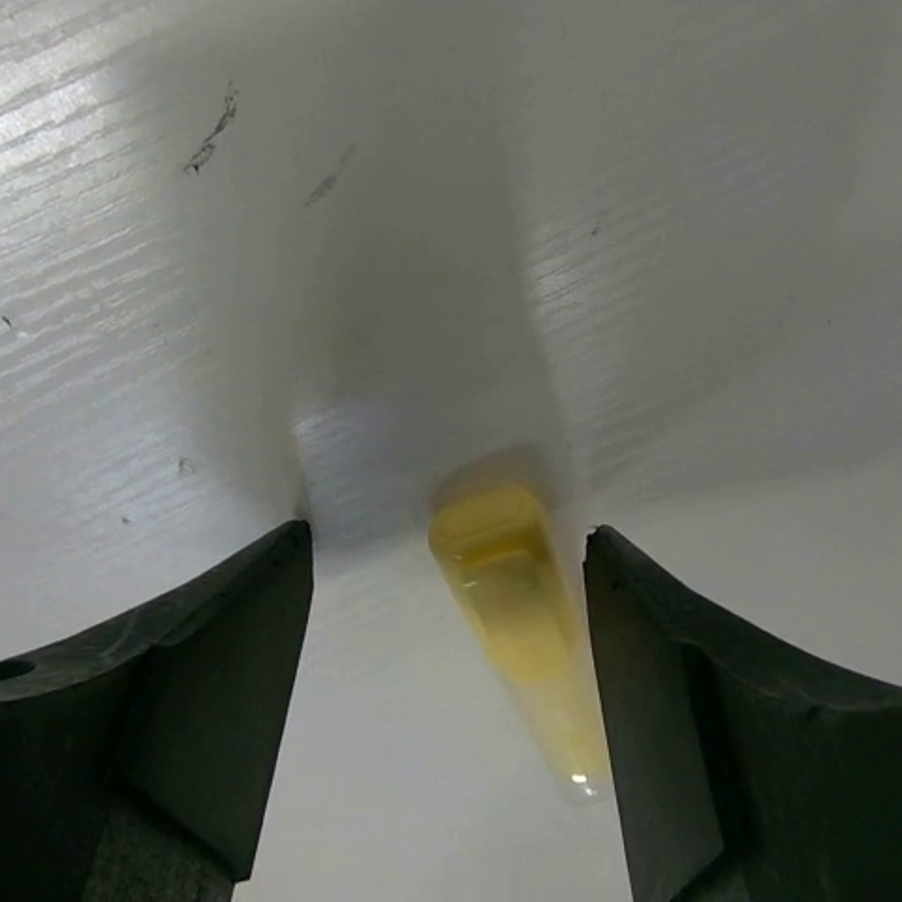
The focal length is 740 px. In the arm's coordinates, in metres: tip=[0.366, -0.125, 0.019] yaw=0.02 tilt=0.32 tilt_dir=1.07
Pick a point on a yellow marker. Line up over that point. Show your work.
Yellow marker: pixel (489, 540)
Going straight down, the gripper lands at: (446, 540)
Offset right in the image ≈ 0.007 m
Offset up in the image ≈ 0.006 m
Image right, in the arm's axes = (cos(yaw), sin(yaw)) = (cos(0.02), sin(0.02)) = (1.000, 0.020)
Image up, in the arm's axes = (-sin(yaw), cos(yaw)) = (-0.020, 1.000)
Move = offset right × image right + offset up × image up = 0.007 × (1.000, 0.020) + 0.006 × (-0.020, 1.000) = (0.007, 0.006) m
New position = tip + move = (0.366, -0.125) + (0.007, 0.006) = (0.373, -0.119) m
Length of the move = √(0.007² + 0.006²) = 0.009 m
Already lined up (within 0.02 m)? 0.009 < 0.02, so yes
